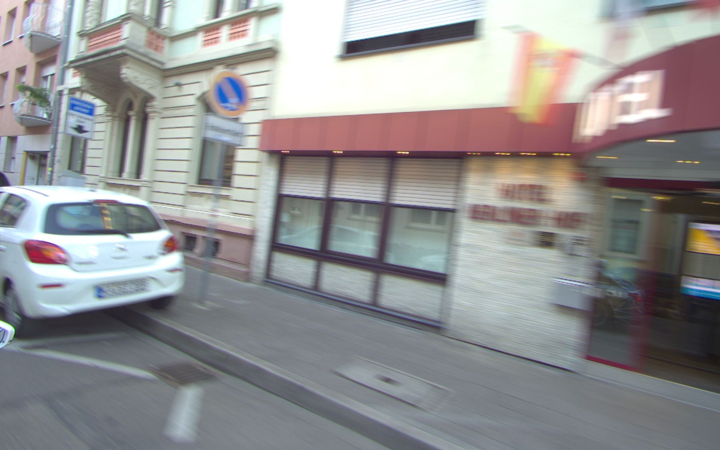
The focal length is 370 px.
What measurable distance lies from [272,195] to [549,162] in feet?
15.8

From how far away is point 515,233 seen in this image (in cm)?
487

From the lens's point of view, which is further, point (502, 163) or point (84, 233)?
point (502, 163)

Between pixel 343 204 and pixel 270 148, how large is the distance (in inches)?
66.6

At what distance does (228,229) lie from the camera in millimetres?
7650

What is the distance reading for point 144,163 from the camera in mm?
9529

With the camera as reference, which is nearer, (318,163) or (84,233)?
(84,233)

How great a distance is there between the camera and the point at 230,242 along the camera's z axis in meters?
7.71

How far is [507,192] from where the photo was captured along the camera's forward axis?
493cm

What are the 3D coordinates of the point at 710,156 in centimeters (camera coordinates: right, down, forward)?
(343, -75, 364)

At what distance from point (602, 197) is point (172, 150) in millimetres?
9024

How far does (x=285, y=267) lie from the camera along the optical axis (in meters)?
7.06

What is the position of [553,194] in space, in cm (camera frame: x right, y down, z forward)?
(242, -49, 467)

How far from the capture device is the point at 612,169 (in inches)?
172

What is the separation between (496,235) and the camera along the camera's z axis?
5.01 metres

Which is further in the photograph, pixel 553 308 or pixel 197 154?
pixel 197 154

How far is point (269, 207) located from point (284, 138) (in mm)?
1322

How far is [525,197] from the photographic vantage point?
4833 mm

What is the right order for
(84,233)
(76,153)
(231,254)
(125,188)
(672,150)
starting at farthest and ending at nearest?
(76,153) → (125,188) → (231,254) → (84,233) → (672,150)

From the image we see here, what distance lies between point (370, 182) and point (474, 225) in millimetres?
1911

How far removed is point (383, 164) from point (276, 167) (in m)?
2.32

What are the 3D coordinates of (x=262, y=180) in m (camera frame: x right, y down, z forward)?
(-1.99, -1.07, 7.45)

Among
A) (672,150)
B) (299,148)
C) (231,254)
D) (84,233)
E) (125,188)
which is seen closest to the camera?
(672,150)
